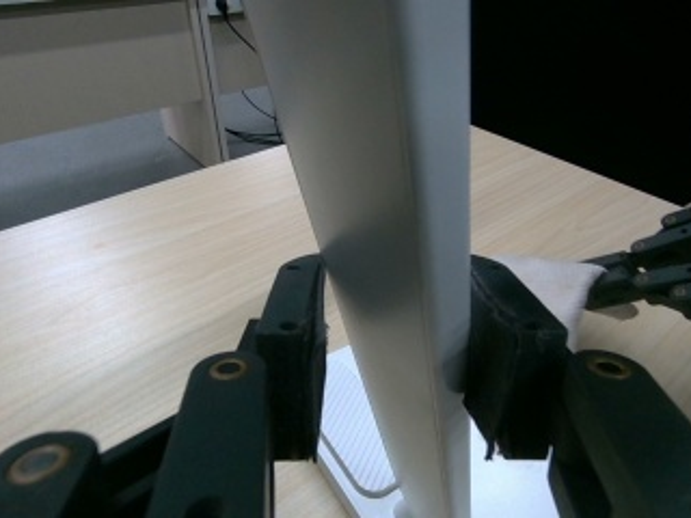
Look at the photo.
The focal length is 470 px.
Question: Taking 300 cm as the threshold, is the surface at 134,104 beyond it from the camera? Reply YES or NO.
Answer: NO

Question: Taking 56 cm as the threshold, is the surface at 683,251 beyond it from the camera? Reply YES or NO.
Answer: NO

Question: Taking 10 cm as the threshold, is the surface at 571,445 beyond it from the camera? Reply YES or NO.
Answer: NO

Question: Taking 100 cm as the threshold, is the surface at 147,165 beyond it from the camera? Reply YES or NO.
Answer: YES

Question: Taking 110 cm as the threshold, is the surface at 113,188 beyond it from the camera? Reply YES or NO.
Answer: YES

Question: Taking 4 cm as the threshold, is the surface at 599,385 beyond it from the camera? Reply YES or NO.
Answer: YES

